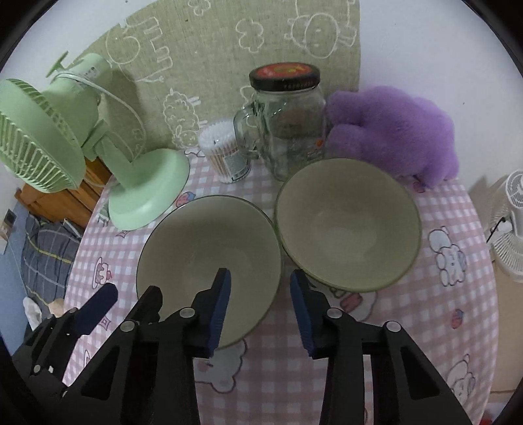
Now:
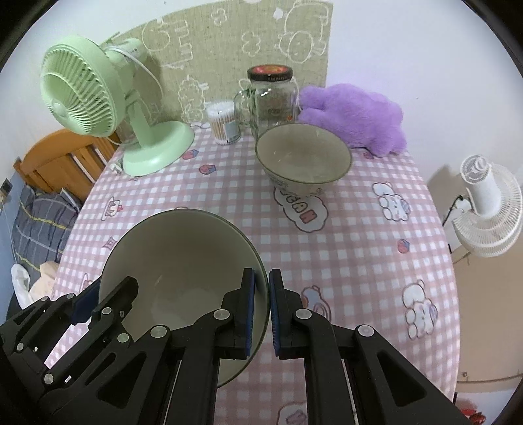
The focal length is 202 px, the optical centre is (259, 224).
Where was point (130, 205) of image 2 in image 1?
[119, 273]
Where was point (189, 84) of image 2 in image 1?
[174, 100]
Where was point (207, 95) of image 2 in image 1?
[200, 112]
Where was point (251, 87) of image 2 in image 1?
[257, 100]
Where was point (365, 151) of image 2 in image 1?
[415, 181]
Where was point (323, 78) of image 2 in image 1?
[355, 78]
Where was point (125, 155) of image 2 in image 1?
[110, 199]
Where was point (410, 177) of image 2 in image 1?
[464, 212]
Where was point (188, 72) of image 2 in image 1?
[170, 84]
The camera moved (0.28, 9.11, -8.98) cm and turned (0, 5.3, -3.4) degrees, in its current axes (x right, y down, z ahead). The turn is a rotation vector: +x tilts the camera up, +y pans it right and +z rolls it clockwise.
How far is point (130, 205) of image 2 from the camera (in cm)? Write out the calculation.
Match in image 1: (119, 273)
Lens distortion: too large to triangulate
Estimated depth ≈ 30.0 cm
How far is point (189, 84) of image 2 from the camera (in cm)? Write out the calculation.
Match in image 1: (174, 100)
Lens distortion: too large to triangulate
Estimated depth ≈ 33.7 cm
